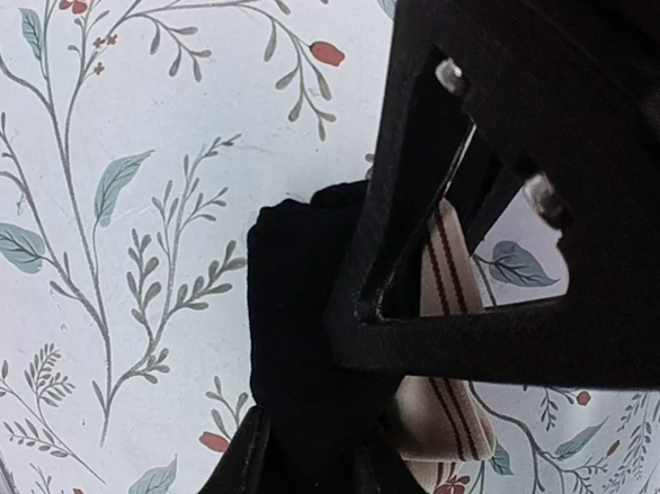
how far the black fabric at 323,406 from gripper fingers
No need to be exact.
0.01 m
